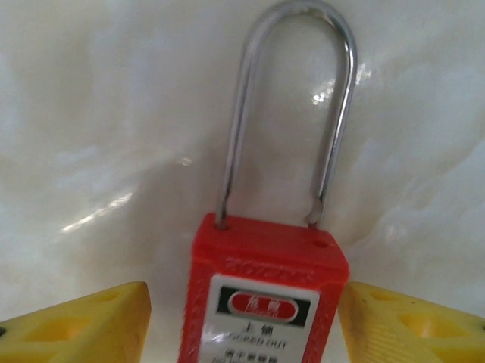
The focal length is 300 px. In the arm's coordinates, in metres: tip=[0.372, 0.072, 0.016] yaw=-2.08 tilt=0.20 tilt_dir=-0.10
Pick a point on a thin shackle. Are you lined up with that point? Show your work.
Thin shackle: pixel (280, 13)
Going straight down, the gripper lands at: (244, 297)
Offset right in the image ≈ 0.009 m
Offset up in the image ≈ 0.081 m
Image right, in the arm's axes = (cos(yaw), sin(yaw)) = (cos(-2.08), sin(-2.08)) = (-0.487, -0.873)
Image up, in the arm's axes = (-sin(yaw), cos(yaw)) = (0.873, -0.487)
Move = offset right × image right + offset up × image up = 0.009 × (-0.487, -0.873) + 0.081 × (0.873, -0.487) = (0.066, -0.047) m
Target = tip + move = (0.372, 0.072) + (0.066, -0.047) = (0.438, 0.025) m
Length of the move = √(0.066² + (-0.047)²) = 0.081 m
Lined up (within 0.02 m)? 0.081 ≥ 0.02, so no
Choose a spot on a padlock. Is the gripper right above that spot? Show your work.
Padlock: pixel (267, 283)
Going straight down, the gripper lands at: (244, 297)
Offset right in the image ≈ 0.006 m
Offset up in the image ≈ 0.016 m
Image right, in the arm's axes = (cos(yaw), sin(yaw)) = (cos(-2.08), sin(-2.08)) = (-0.487, -0.873)
Image up, in the arm's axes = (-sin(yaw), cos(yaw)) = (0.873, -0.487)
Move = offset right × image right + offset up × image up = 0.006 × (-0.487, -0.873) + 0.016 × (0.873, -0.487) = (0.011, -0.013) m
Target = tip + move = (0.372, 0.072) + (0.011, -0.013) = (0.383, 0.059) m
Length of the move = √(0.011² + (-0.013)²) = 0.017 m
Lined up (within 0.02 m)? 0.017 < 0.02, so yes
